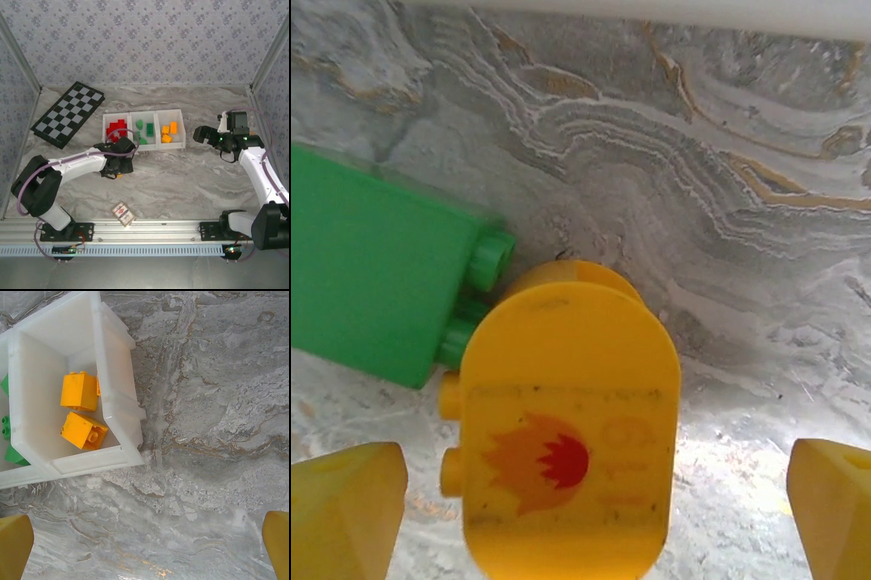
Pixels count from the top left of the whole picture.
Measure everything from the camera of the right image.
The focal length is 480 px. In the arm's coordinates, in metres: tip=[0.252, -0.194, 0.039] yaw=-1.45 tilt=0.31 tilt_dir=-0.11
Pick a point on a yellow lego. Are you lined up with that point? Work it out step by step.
Yellow lego: pixel (566, 423)
Going straight down, the gripper lands at: (594, 469)
Gap right in the picture ≈ -0.006 m
Gap up in the picture ≈ 0.013 m
Picture right, in the arm's axes = (cos(yaw), sin(yaw)) = (cos(-1.45), sin(-1.45)) = (0.121, -0.993)
Picture up, in the arm's axes = (-sin(yaw), cos(yaw)) = (0.993, 0.121)
Move = gap right × picture right + gap up × picture up = -0.006 × (0.121, -0.993) + 0.013 × (0.993, 0.121) = (0.012, 0.008) m
Target = tip + move = (0.252, -0.194) + (0.012, 0.008) = (0.264, -0.186) m
Length of the move = √(0.012² + 0.008²) = 0.014 m
Lined up (within 0.02 m)? 0.014 < 0.02, so yes
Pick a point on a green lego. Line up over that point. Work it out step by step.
Green lego: pixel (342, 273)
Going straight down, the gripper lands at: (594, 469)
Gap right in the picture ≈ -0.042 m
Gap up in the picture ≈ 0.039 m
Picture right, in the arm's axes = (cos(yaw), sin(yaw)) = (cos(-1.45), sin(-1.45)) = (0.121, -0.993)
Picture up, in the arm's axes = (-sin(yaw), cos(yaw)) = (0.993, 0.121)
Move = gap right × picture right + gap up × picture up = -0.042 × (0.121, -0.993) + 0.039 × (0.993, 0.121) = (0.034, 0.046) m
Target = tip + move = (0.252, -0.194) + (0.034, 0.046) = (0.286, -0.148) m
Length of the move = √(0.034² + 0.046²) = 0.057 m
Lined up before moving (within 0.02 m)? 0.057 ≥ 0.02, so no
